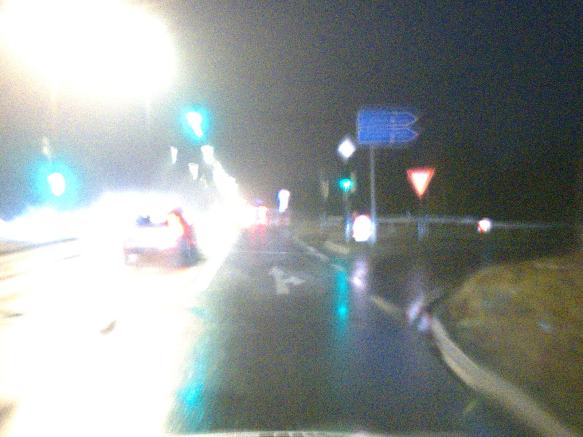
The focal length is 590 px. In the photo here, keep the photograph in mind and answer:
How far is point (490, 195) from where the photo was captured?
33.8m

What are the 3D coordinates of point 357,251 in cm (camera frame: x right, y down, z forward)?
(263, 126, 2342)

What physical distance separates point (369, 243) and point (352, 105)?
18.9ft

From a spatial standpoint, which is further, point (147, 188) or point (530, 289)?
point (147, 188)

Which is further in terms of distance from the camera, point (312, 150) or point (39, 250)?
point (312, 150)

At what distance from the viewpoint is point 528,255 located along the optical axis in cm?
1688

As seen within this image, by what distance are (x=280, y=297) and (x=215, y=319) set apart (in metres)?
2.10

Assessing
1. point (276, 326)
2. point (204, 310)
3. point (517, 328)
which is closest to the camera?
point (517, 328)

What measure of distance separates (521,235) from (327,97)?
14.5 meters

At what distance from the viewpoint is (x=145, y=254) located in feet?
51.1

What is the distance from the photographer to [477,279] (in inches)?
447

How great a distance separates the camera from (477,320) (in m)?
7.53

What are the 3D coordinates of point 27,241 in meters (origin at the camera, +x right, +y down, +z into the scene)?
(-9.51, 0.80, 20.97)

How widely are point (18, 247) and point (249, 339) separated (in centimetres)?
1497

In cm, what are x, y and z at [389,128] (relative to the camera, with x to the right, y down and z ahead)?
(416, -364, 2512)

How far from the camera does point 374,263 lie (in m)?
23.3

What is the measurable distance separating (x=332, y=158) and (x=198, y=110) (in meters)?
6.38

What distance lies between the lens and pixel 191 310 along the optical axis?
844cm

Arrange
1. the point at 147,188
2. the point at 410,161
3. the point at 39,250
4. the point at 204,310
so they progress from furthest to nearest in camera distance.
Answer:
the point at 147,188, the point at 410,161, the point at 39,250, the point at 204,310

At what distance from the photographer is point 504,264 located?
573 inches

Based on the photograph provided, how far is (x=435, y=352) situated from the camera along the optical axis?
21.2ft

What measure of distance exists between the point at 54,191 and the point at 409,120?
15.7m
